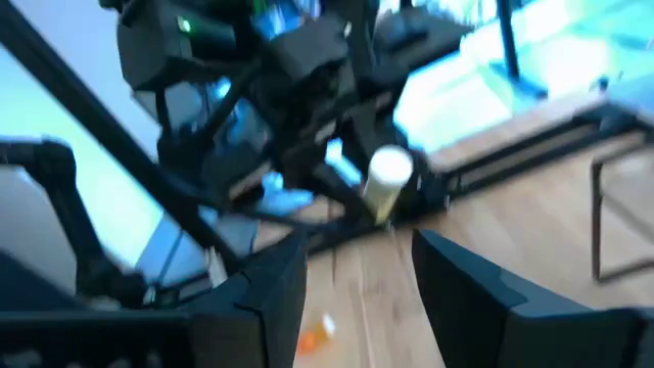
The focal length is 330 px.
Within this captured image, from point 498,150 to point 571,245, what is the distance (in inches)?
8.75

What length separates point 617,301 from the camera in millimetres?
359

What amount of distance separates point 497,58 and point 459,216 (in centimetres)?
267.2

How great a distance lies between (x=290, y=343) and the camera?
0.08 m

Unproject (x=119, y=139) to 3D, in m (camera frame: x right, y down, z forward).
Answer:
(-0.307, -0.063, 0.469)

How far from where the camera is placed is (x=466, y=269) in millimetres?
75

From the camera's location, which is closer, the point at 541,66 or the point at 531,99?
the point at 531,99

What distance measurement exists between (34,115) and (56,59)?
257.6cm

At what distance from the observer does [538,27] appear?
2830 millimetres

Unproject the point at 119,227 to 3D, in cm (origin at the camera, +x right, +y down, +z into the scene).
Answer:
(-174.6, 35.4, 266.7)

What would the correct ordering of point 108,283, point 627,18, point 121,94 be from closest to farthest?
1. point 108,283
2. point 627,18
3. point 121,94

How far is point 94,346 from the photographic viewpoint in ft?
0.12

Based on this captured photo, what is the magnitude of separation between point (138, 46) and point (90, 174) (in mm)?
2943

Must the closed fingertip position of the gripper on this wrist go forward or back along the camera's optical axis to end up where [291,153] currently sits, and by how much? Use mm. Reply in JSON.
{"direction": "forward", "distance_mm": 134}

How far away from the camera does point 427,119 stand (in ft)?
8.22

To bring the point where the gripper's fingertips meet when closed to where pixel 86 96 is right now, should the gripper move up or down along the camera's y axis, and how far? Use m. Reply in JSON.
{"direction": "up", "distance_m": 0.136}

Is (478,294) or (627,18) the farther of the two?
(627,18)

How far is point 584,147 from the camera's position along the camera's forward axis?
21.08 inches

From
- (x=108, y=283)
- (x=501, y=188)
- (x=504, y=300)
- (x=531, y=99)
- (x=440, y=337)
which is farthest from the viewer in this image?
(x=531, y=99)

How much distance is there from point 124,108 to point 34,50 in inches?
109.97

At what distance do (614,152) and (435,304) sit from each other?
568 millimetres

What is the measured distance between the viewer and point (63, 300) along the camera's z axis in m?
0.53

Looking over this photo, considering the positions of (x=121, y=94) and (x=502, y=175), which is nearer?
(x=502, y=175)

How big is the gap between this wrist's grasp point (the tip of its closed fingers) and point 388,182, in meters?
0.13

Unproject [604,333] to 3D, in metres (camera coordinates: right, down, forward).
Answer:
(0.033, 0.019, 0.040)

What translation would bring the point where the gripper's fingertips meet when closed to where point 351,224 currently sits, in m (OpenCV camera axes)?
(0.021, 0.056, 0.501)

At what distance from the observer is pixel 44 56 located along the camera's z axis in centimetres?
40.6
